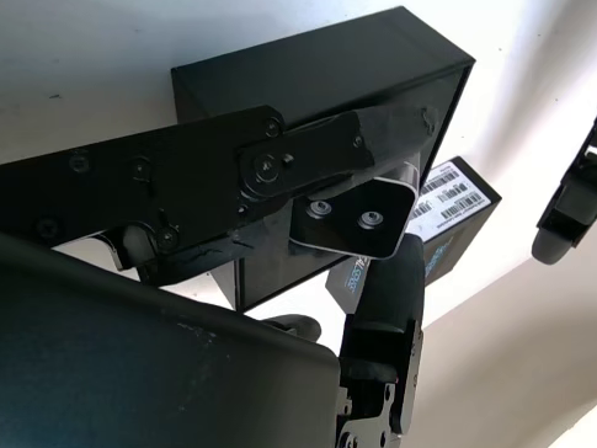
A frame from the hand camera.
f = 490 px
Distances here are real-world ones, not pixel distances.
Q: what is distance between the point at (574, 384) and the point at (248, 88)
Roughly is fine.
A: It comes to 88 cm.
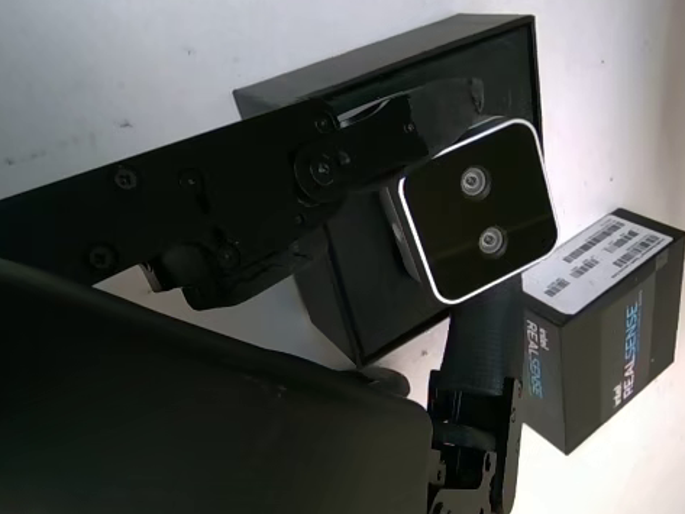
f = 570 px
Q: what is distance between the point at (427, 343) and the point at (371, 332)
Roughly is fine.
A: It comes to 8 cm.
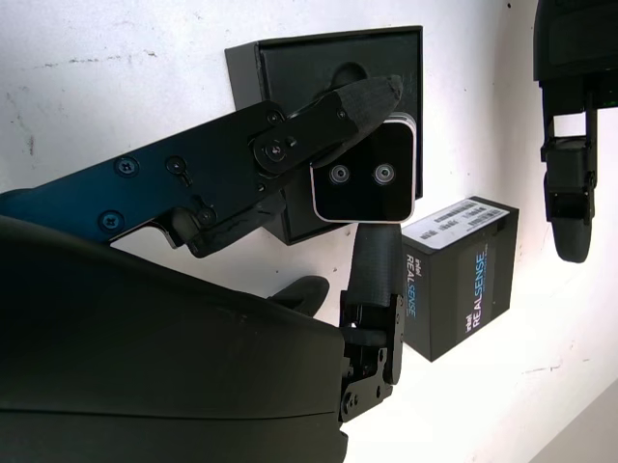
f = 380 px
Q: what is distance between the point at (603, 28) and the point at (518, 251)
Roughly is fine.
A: It comes to 22 cm.
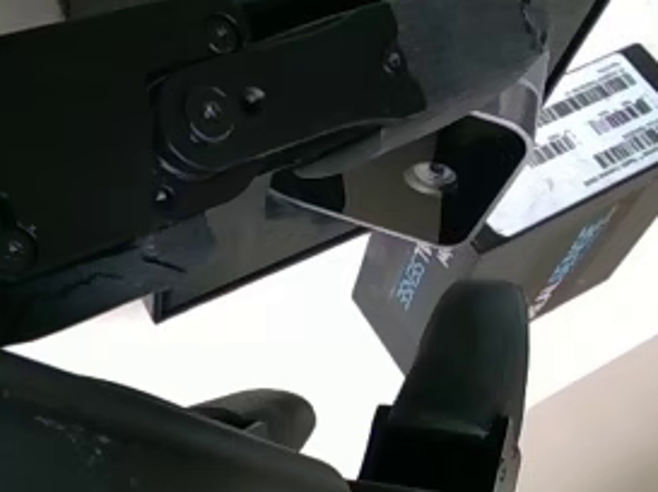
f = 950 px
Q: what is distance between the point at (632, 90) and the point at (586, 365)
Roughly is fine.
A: It comes to 49 cm.
